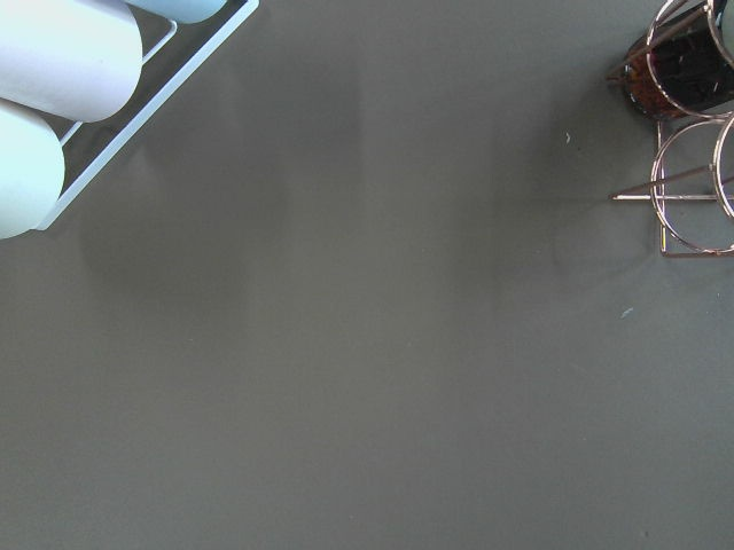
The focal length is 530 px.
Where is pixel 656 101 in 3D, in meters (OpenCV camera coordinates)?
(0.202, -0.124, 0.372)

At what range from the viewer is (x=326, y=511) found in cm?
39.2

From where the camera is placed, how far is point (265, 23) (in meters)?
0.39

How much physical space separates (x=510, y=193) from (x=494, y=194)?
0.040 feet

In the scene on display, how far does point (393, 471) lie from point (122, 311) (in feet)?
0.75

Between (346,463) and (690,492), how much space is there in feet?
0.88

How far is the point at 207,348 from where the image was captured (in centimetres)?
38.6

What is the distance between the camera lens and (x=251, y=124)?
387mm

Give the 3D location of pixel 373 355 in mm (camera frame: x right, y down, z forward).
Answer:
(4, 57, 394)

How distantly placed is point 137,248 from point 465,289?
0.789ft

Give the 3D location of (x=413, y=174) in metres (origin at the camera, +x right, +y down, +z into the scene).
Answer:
(0.034, -0.077, 0.395)

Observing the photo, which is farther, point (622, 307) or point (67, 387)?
point (622, 307)

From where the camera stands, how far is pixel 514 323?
1.313 ft

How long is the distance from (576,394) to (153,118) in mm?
373

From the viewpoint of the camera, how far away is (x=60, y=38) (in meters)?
0.26

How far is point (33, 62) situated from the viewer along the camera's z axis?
25.4 cm

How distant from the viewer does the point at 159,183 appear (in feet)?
1.26

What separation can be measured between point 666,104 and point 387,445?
31.1 centimetres

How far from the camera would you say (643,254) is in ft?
1.33
